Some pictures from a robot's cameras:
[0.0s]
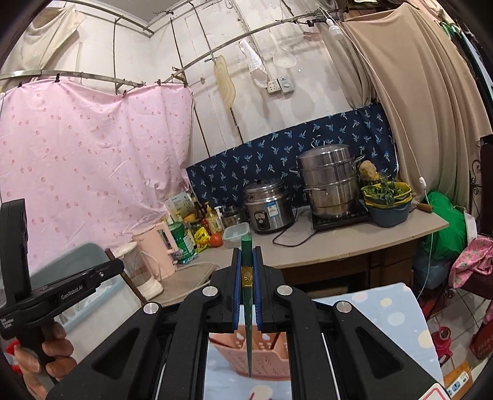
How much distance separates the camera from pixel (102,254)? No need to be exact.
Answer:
Approximately 0.53 metres.
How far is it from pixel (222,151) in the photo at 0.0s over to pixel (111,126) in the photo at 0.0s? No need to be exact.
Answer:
About 0.76 metres, straight-line.
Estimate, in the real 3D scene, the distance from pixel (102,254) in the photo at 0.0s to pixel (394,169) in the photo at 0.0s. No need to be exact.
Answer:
My estimate is 1.46 metres.
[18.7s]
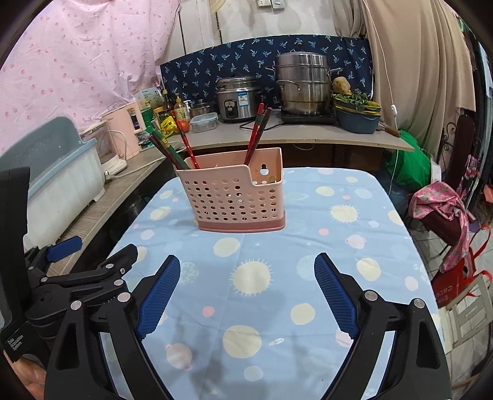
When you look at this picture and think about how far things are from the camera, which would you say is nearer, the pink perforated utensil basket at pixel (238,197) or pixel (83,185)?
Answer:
I'd say the pink perforated utensil basket at pixel (238,197).
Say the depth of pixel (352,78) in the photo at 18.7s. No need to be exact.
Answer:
0.83 metres from the camera.
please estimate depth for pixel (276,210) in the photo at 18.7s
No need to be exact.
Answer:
Roughly 0.35 metres from the viewpoint.
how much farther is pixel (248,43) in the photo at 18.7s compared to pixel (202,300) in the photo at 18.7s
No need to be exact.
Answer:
Around 0.60 metres, I think.
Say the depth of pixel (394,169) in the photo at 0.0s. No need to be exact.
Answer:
Close to 0.84 metres.
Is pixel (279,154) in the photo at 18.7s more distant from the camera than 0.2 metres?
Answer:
Yes
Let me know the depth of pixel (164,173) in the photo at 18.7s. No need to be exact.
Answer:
The camera is 0.81 metres from pixel (164,173) in the photo at 18.7s.
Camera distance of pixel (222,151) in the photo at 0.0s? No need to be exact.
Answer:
About 1.26 metres from the camera.
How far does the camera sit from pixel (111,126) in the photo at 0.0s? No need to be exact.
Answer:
Estimated at 0.79 metres.
